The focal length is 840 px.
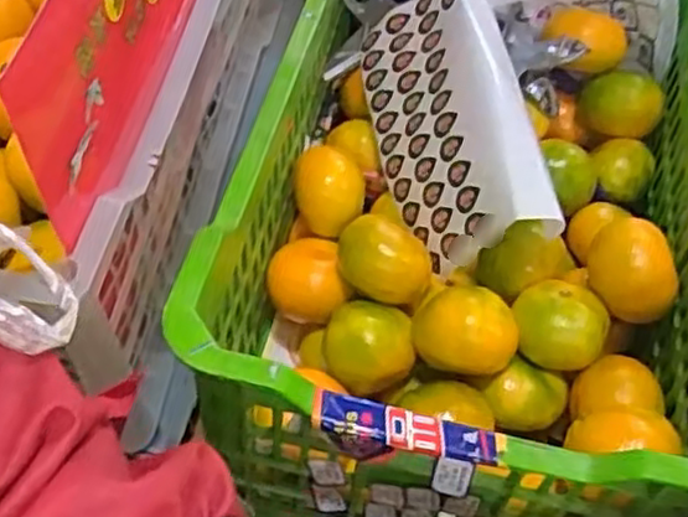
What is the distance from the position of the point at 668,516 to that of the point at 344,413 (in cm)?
19.4

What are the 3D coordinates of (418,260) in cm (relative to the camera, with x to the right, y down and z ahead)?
(5.0, 0.2, 55.9)

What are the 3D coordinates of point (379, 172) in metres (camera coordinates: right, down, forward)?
(0.029, -0.068, 0.661)

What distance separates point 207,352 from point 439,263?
0.21m

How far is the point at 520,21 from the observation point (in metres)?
0.68

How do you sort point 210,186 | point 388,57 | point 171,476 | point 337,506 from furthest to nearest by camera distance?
1. point 210,186
2. point 388,57
3. point 337,506
4. point 171,476

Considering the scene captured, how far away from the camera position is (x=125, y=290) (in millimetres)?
550

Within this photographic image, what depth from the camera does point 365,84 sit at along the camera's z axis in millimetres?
658

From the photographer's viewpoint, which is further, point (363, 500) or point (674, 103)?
point (674, 103)

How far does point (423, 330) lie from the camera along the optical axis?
0.53 meters

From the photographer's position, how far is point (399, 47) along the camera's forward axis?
25.29 inches

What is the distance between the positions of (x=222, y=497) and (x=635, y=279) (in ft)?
1.04

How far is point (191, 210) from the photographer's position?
70.5 cm

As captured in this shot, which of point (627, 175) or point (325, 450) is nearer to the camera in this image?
point (325, 450)

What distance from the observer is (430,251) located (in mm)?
578

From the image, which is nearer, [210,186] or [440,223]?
[440,223]

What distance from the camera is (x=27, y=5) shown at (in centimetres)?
58.4

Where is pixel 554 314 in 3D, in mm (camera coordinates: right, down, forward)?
(136, 36, 539)

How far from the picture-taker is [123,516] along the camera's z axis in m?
0.29

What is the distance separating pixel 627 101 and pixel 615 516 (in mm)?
343

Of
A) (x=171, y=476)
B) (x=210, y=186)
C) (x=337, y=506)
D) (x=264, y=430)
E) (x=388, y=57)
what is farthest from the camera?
(x=210, y=186)

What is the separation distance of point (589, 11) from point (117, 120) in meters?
0.41

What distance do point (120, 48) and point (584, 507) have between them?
0.37m
